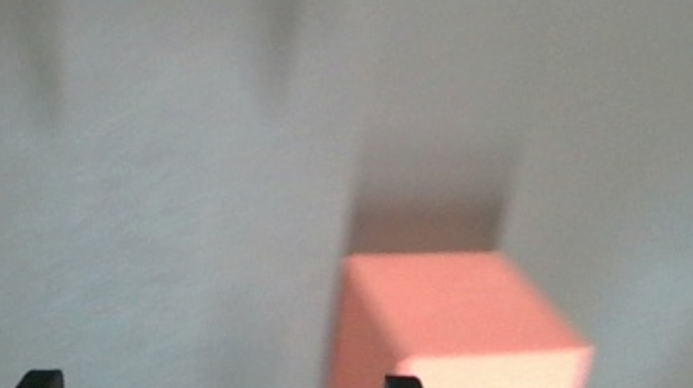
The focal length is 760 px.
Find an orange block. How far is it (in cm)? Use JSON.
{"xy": [458, 322], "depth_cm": 24.0}
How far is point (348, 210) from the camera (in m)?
0.266
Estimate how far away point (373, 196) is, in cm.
26.6
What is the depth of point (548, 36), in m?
0.259
